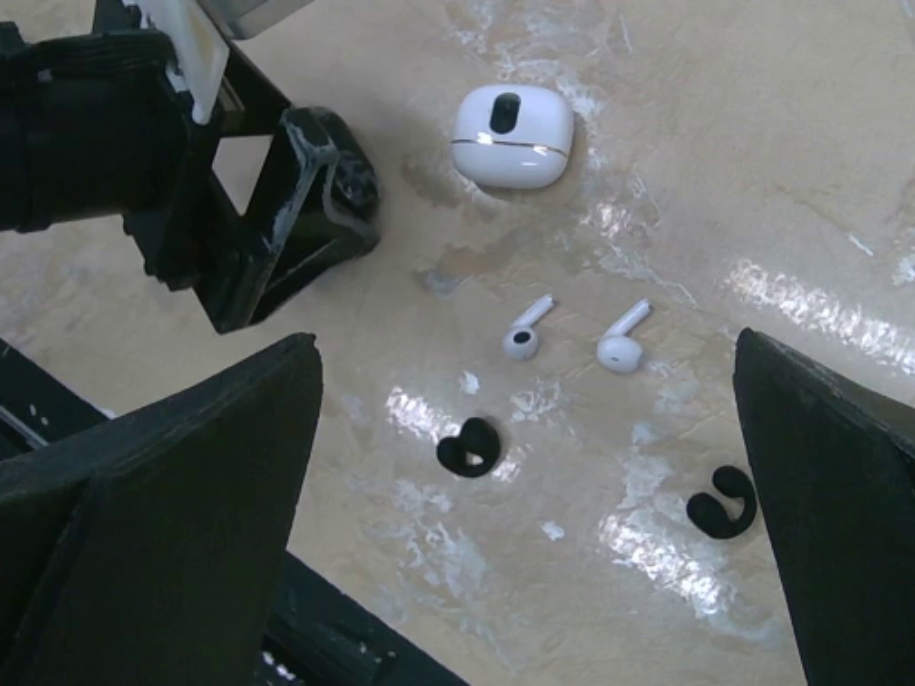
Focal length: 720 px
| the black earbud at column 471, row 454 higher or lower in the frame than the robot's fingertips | lower |
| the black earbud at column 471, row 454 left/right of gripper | left |
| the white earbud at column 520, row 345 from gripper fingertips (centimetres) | 14.3 |
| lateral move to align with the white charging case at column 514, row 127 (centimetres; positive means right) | -0.6 |
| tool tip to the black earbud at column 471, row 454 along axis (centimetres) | 4.9 |
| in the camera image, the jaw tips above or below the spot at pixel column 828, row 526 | above |
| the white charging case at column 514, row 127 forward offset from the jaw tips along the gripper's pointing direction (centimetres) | 15.3 |
